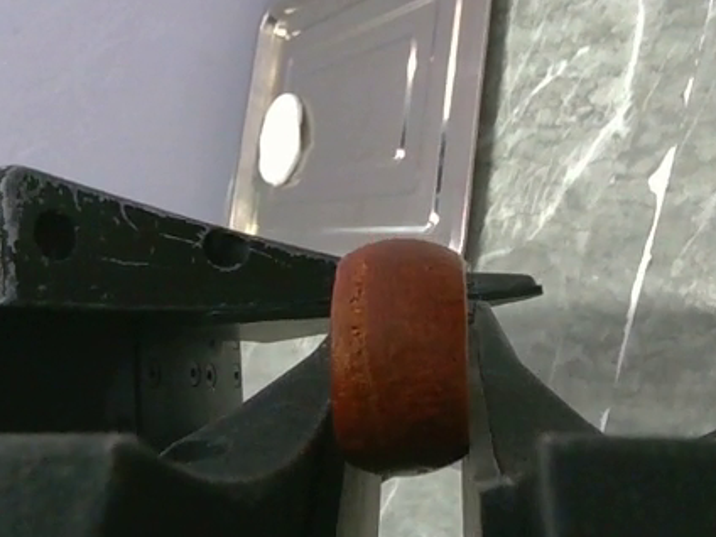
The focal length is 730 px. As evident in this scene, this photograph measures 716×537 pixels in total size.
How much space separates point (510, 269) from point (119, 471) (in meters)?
0.345

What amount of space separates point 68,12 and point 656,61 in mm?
544

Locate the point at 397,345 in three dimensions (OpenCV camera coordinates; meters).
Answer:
(0.005, 0.009, 0.085)

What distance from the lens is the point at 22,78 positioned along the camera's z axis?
66.1cm

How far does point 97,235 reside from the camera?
0.414 ft

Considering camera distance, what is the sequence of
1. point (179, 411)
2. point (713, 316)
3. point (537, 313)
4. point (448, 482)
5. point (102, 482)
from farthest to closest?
point (448, 482)
point (537, 313)
point (713, 316)
point (179, 411)
point (102, 482)

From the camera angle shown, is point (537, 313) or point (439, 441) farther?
point (537, 313)

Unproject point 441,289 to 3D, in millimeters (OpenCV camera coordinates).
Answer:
(10, 2, 87)

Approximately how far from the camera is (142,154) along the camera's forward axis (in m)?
0.722

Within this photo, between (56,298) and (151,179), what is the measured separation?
63.4 centimetres

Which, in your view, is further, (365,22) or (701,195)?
(365,22)

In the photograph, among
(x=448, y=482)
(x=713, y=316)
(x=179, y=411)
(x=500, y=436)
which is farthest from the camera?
(x=448, y=482)

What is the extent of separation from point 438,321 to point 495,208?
30.7cm

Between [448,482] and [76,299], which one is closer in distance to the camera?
[76,299]

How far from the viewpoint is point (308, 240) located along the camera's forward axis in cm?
57.2

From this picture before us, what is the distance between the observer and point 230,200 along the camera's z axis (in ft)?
2.358

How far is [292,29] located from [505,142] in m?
0.329

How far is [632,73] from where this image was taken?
31.3cm

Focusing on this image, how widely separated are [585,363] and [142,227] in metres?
0.237

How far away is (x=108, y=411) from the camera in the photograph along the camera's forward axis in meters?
0.150

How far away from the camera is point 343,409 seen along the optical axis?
3.45 inches

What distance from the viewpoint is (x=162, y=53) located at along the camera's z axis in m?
0.710

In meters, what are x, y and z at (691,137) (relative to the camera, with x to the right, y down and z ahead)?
(0.137, -0.053, 0.283)
